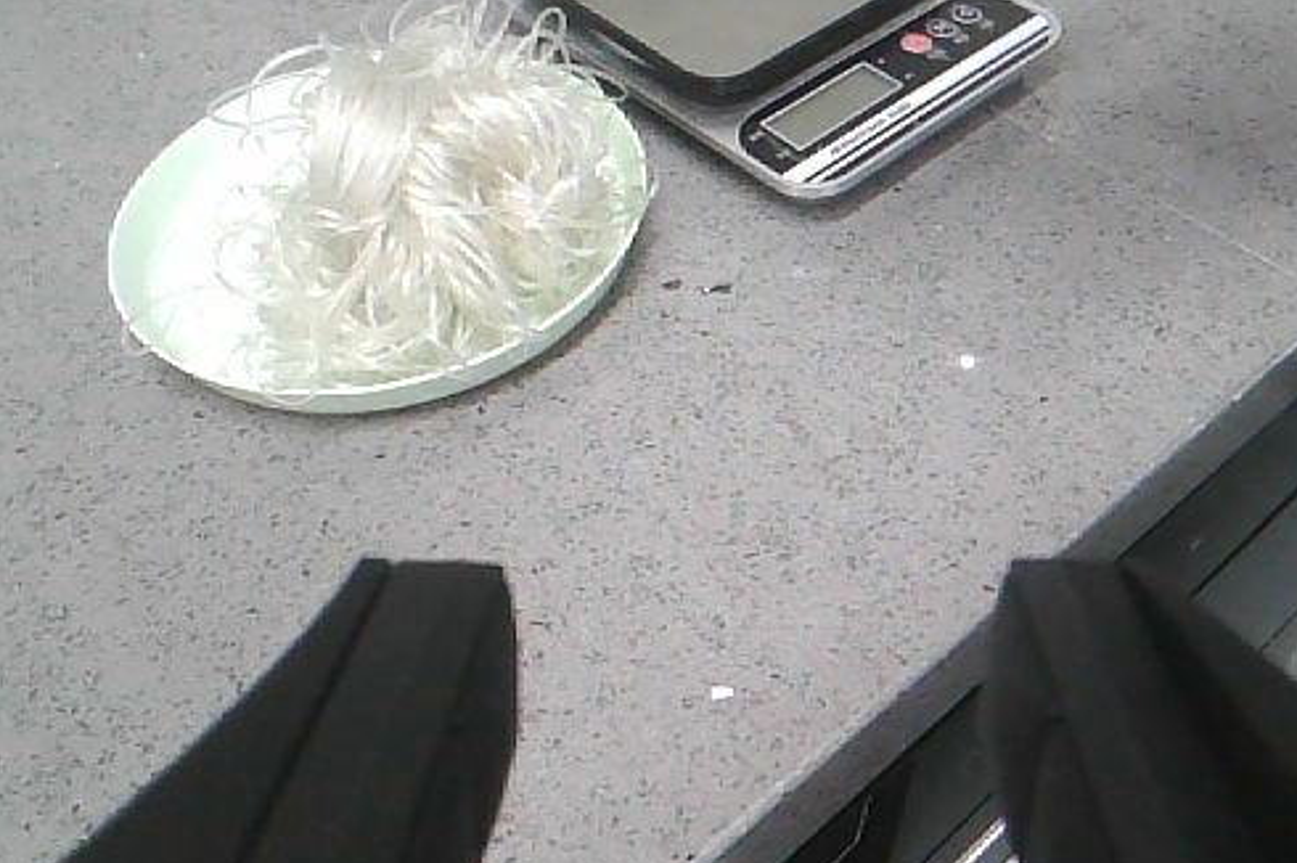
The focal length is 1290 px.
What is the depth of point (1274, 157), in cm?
47.9
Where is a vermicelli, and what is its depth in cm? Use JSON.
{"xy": [424, 186], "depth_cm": 38.7}
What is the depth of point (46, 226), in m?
0.484
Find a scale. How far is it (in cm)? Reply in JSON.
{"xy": [768, 14], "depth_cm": 49.4}
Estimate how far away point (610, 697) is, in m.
0.339
